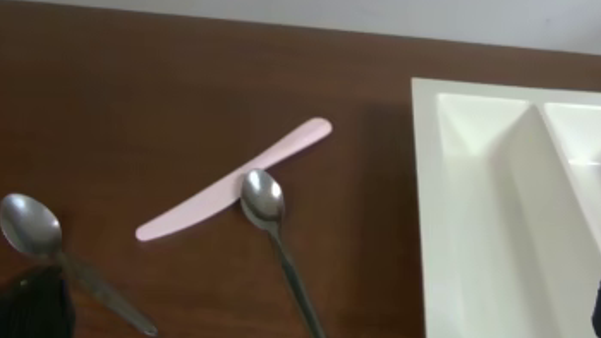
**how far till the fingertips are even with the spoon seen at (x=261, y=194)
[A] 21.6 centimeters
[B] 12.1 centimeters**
[A]

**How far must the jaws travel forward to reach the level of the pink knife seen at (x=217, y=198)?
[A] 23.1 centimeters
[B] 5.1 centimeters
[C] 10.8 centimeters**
[A]

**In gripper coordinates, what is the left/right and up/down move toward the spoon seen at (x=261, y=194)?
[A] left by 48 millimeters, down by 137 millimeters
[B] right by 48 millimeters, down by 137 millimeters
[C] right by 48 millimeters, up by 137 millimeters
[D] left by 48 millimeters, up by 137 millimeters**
[A]

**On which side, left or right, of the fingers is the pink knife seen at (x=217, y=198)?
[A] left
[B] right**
[A]

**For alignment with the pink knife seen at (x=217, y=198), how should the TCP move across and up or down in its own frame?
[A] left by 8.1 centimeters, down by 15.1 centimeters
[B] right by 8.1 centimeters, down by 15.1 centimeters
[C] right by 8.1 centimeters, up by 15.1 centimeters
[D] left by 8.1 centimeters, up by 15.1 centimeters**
[A]

